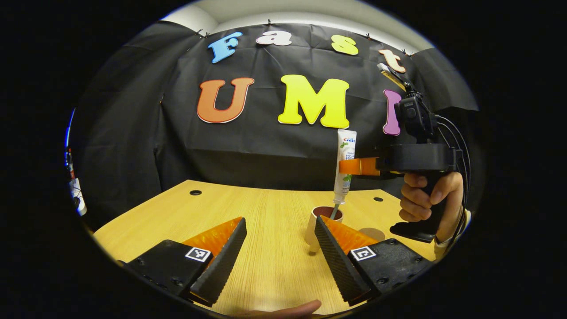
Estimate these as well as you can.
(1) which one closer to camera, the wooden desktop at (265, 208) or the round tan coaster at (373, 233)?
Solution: round tan coaster
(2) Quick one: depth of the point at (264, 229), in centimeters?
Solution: 32.5
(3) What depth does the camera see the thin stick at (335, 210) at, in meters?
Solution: 0.258
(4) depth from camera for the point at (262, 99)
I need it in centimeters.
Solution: 58.6
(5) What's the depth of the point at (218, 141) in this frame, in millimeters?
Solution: 593
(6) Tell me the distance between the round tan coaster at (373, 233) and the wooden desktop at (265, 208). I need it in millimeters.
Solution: 346
